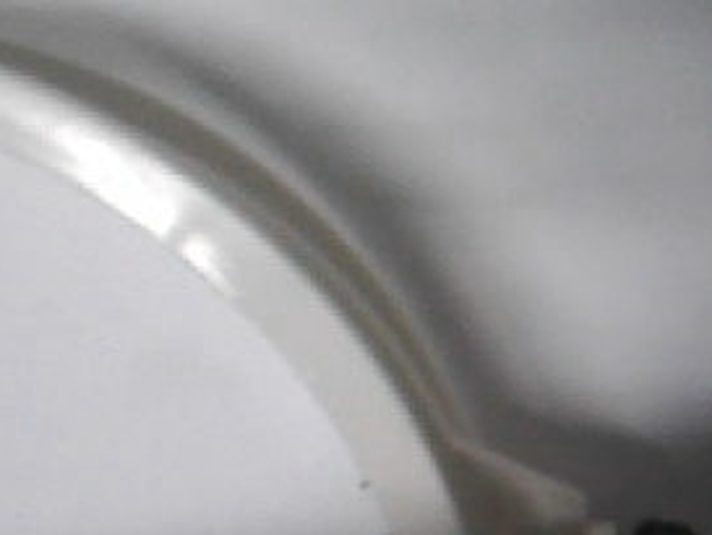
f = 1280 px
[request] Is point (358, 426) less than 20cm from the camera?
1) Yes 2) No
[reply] 1
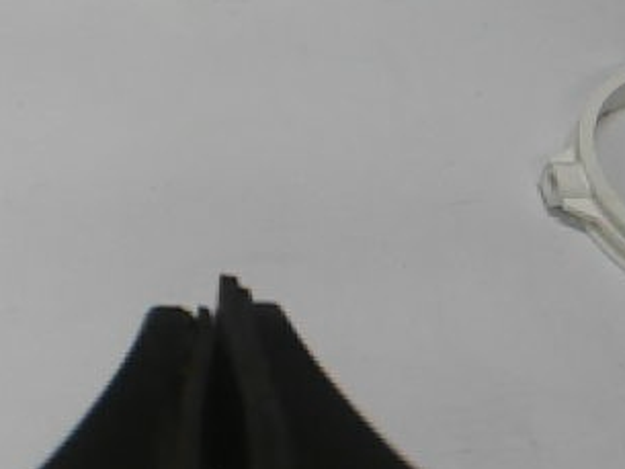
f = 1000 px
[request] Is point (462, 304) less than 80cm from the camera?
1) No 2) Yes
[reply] 2
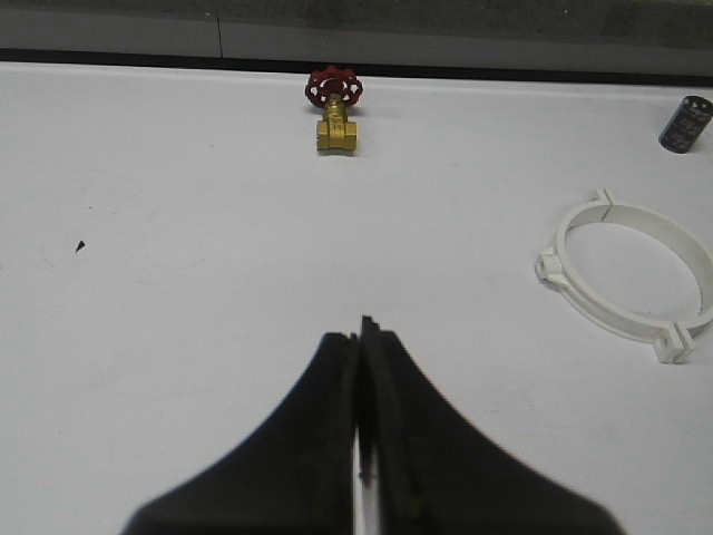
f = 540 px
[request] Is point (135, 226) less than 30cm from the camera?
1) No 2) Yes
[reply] 1
